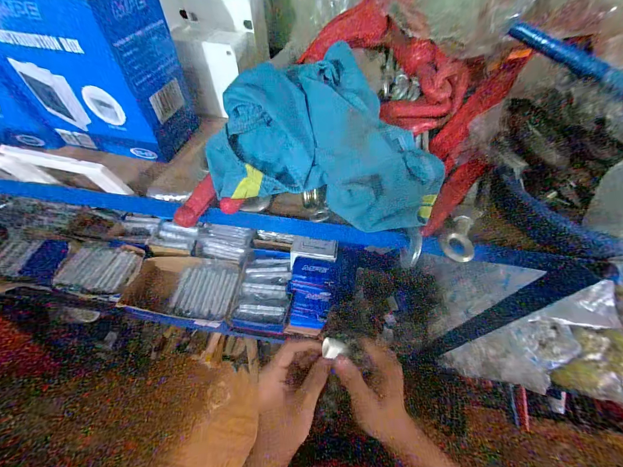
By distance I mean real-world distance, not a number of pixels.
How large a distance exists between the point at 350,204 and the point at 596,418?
0.86 m

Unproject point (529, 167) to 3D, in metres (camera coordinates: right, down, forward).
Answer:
(0.240, -0.073, 0.289)

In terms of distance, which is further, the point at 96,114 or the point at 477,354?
the point at 477,354

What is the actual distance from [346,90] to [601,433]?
95.3 cm

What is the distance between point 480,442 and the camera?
551 millimetres

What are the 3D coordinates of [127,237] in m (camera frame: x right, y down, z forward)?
(-0.566, 0.011, 0.808)

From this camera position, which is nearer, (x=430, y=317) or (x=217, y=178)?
(x=217, y=178)

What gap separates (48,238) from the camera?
792 mm

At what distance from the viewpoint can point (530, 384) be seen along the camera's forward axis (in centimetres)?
59.2

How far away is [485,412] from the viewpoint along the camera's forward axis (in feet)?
1.88

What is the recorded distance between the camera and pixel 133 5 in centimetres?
25.4

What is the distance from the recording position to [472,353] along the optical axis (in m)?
0.62

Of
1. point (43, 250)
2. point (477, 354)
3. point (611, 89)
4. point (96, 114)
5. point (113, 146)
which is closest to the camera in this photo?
point (611, 89)

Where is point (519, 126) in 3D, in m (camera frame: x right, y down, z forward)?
(0.233, -0.120, 0.295)

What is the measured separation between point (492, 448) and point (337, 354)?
542 millimetres

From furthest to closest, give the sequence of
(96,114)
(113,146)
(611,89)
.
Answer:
(113,146) → (96,114) → (611,89)

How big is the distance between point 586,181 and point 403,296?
460 mm

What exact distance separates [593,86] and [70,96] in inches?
21.32

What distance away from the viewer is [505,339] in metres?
0.62

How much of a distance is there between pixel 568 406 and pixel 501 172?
0.74 metres

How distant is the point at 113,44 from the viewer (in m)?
0.24

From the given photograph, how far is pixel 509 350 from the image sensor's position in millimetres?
622

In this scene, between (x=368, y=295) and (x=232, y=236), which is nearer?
(x=368, y=295)
